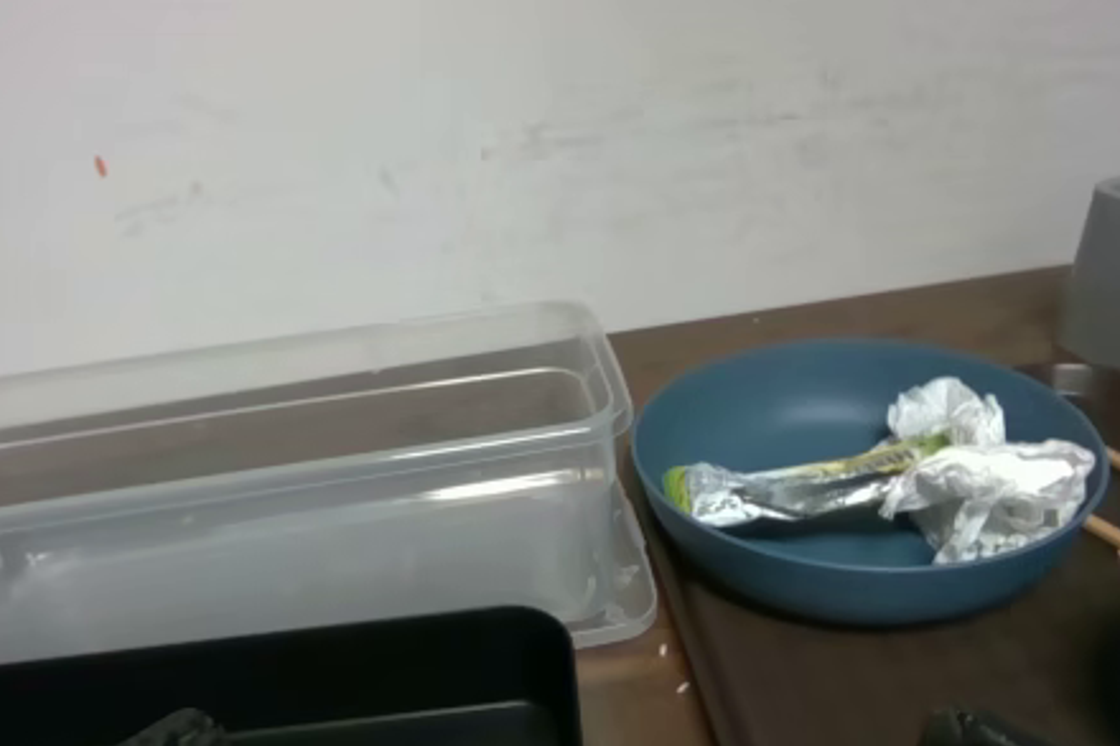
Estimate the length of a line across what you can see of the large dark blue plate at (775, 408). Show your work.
True size ~ 18.6 cm
Edges: (642, 482), (1106, 482)
Apparent size = 1106 - 642 = 464 px
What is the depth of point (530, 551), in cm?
33.2
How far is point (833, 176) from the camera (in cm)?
59.1
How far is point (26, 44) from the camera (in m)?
0.484
